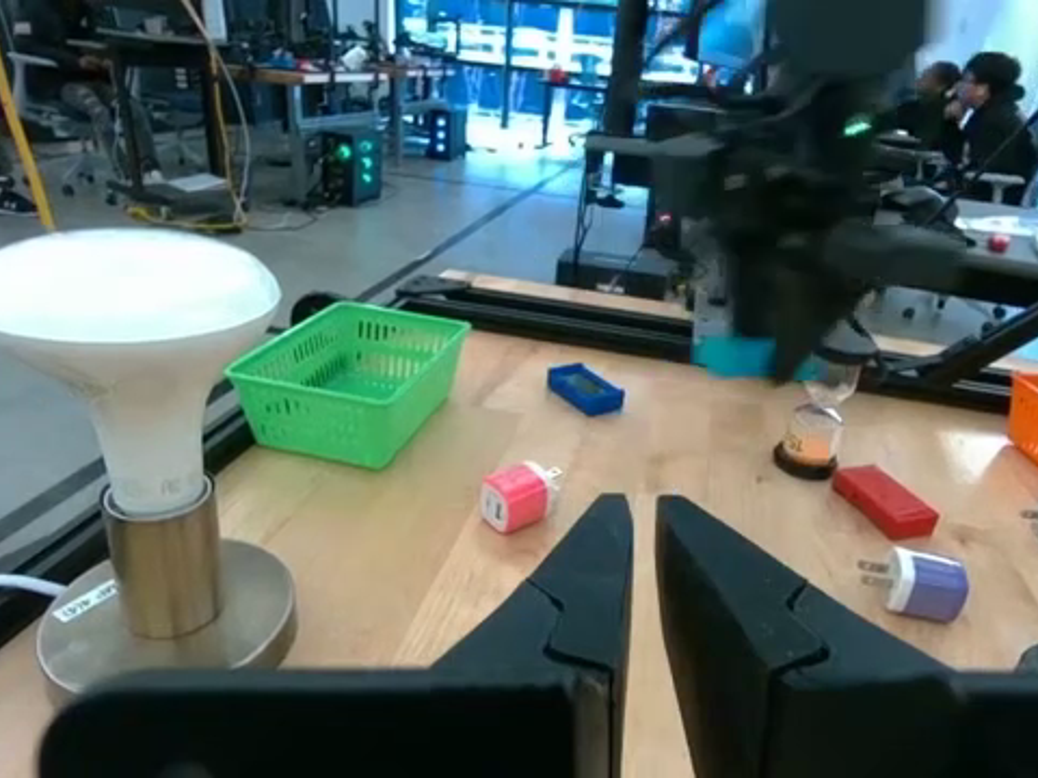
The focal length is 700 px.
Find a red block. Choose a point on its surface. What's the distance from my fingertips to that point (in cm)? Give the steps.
Where the fingertips would meet: pixel (639, 519), depth ≈ 11.0 cm
Red block: pixel (887, 504), depth ≈ 44.2 cm
Ahead = object depth − fingertip depth = 44.2 − 11.0 = 33.2 cm
Right of the fingertips ≈ 18.8 cm
Down from the fingertips ≈ 4.9 cm
Distance = √(ahead² + right² + down²) = √(33.2² + 18.8² + 4.9²) = 38.5 cm
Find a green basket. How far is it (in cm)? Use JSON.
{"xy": [355, 411], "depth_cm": 42.0}
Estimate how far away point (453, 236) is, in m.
3.660
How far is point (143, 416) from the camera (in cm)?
23.8
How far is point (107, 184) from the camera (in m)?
3.604
